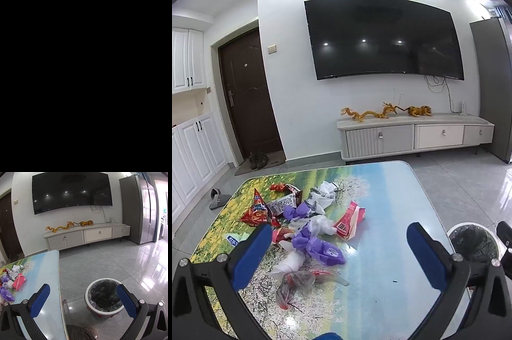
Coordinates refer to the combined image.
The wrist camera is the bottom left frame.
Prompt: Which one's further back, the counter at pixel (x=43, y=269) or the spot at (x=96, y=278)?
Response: spot at (x=96, y=278)

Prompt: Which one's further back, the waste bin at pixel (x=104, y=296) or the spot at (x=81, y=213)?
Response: spot at (x=81, y=213)

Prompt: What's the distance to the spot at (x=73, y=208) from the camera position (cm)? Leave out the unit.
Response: 129.8

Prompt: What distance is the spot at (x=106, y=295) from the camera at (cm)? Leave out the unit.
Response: 49.1

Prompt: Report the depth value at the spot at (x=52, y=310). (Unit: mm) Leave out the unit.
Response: 162

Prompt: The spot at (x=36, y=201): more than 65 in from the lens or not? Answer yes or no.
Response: no

